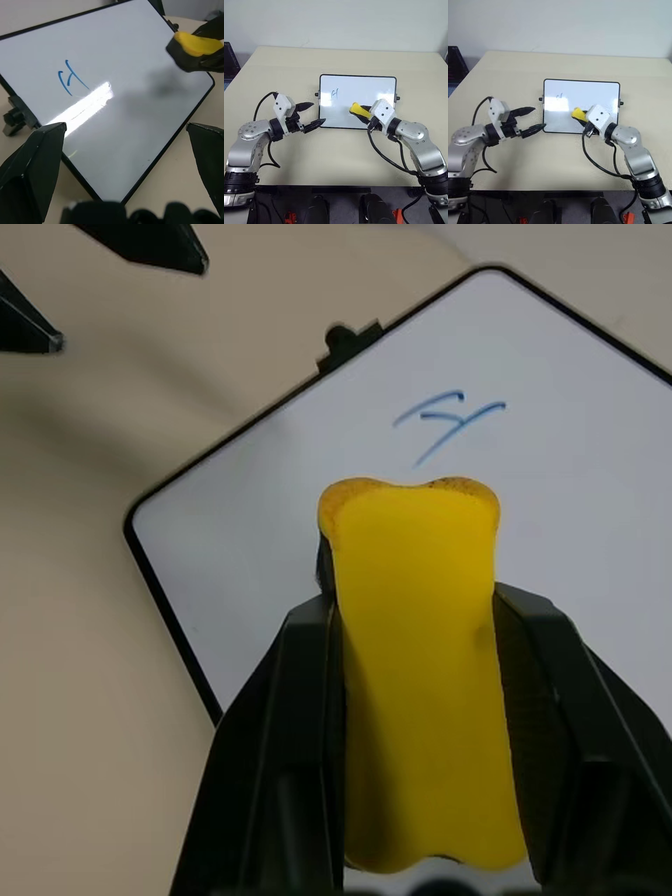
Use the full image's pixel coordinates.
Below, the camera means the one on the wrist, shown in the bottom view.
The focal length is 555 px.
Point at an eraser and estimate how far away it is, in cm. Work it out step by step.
Pixel: (418, 646)
Edges: (406, 485), (436, 855)
Apparent span = sqrt((436 - 406)**2 + (855 - 485)**2) = 371 px
Real span ~ 6.2 cm
Depth = focal length * real span / apparent span = 555 * 6.2 / 371 = 9.3 cm
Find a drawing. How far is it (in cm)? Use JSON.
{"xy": [451, 417], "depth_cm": 21.3}
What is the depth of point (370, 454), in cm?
21.5
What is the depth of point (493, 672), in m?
0.09
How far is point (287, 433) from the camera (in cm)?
22.7
